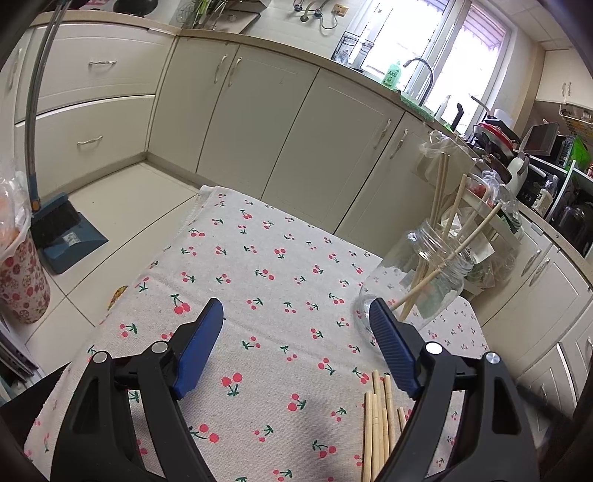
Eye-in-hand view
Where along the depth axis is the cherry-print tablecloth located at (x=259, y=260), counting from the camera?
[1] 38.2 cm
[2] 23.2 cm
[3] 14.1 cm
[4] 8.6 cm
2
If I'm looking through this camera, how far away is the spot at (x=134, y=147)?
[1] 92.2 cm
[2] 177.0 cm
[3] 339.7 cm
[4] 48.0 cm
1
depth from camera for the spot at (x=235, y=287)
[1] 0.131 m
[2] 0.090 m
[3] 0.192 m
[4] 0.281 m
3
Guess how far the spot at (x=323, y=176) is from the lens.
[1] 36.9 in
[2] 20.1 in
1
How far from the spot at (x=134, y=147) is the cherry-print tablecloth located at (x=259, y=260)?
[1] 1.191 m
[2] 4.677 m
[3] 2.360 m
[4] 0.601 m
1
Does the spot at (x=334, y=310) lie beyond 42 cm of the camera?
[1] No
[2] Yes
1
